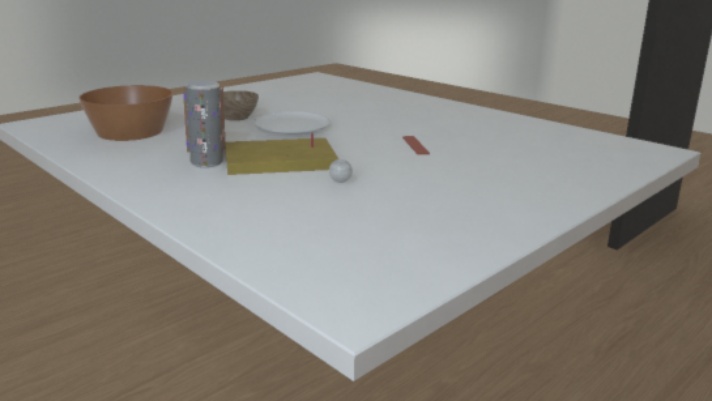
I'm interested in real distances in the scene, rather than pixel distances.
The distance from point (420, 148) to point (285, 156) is 252mm.
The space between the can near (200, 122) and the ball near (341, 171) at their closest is 188mm.
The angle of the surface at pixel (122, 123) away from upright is 20°.
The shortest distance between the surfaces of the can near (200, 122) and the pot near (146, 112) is 144mm.
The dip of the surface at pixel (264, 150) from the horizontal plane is 0°.
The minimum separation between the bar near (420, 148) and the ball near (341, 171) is 175mm.
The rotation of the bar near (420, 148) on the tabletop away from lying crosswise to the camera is 80°.
